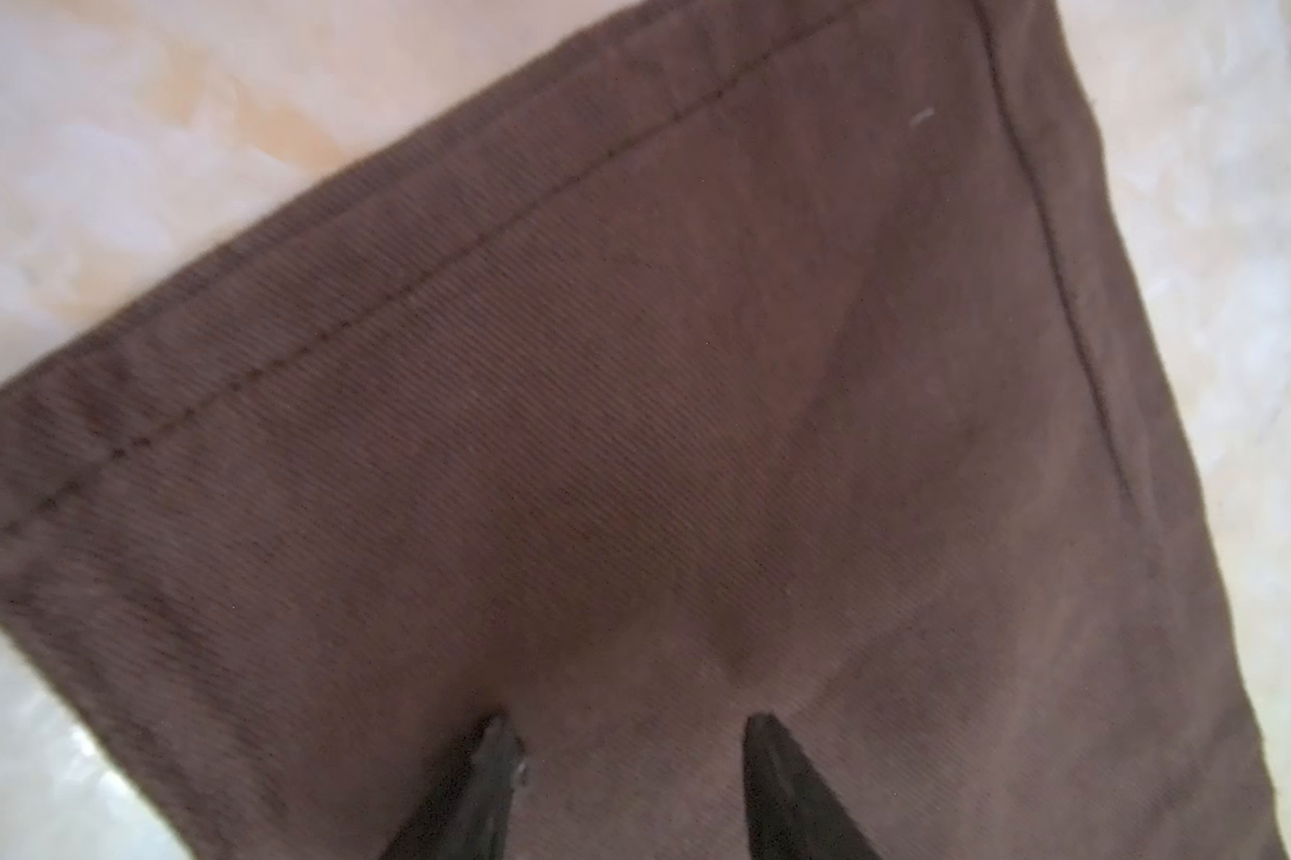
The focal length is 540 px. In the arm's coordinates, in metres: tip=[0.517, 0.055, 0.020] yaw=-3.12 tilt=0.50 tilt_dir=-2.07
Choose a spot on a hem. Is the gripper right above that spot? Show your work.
Hem: pixel (266, 367)
Spot straight below the gripper: (622, 744)
Offset right in the picture ≈ -0.056 m
Offset up in the picture ≈ 0.062 m
Picture right, in the arm's axes = (cos(yaw), sin(yaw)) = (cos(-3.12), sin(-3.12)) = (-1.000, -0.022)
Picture up, in the arm's axes = (-sin(yaw), cos(yaw)) = (0.022, -1.000)
Move = offset right × picture right + offset up × picture up = -0.056 × (-1.000, -0.022) + 0.062 × (0.022, -1.000) = (0.057, -0.061) m
Target = tip + move = (0.517, 0.055) + (0.057, -0.061) = (0.574, -0.006) m
Distance to move = √(0.057² + (-0.061)²) = 0.083 m
Lined up (within 0.02 m)? 0.083 ≥ 0.02, so no
